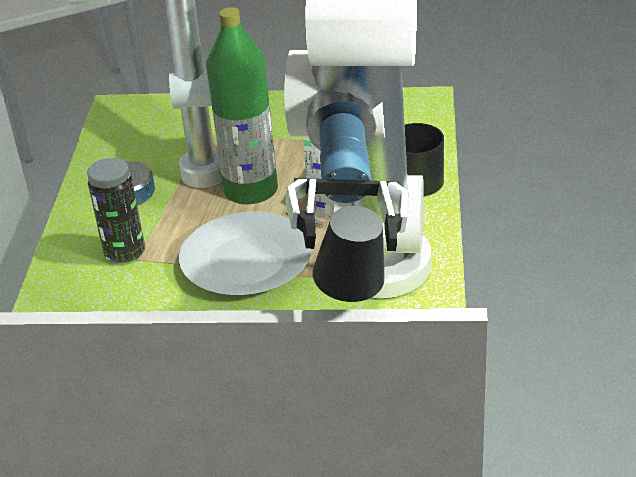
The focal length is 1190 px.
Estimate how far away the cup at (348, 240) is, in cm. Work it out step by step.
Actual size ≈ 10.3 cm
Opposite edges: (348, 206), (348, 301)
Size in the image = 301 - 206 = 95 px
Depth = focal length * actual size / size in the image = 1190 * 10.3 / 95 = 129.0 cm
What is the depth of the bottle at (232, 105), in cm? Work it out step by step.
Actual size ≈ 8.6 cm
Opposite edges: (211, 108), (269, 102)
Size in the image = sqrt((269 - 211)^2 + (108 - 102)^2) = 58 px
Depth = focal length * actual size / size in the image = 1190 * 8.6 / 58 = 176.4 cm
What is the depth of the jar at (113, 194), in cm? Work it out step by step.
Actual size ≈ 15.8 cm
Opposite edges: (105, 159), (128, 261)
Size in the image = sqrt((128 - 105)^2 + (261 - 159)^2) = 105 px
Depth = focal length * actual size / size in the image = 1190 * 15.8 / 105 = 179.1 cm
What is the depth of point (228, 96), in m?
1.753
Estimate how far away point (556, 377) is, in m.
2.696
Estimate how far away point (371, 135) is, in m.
1.442
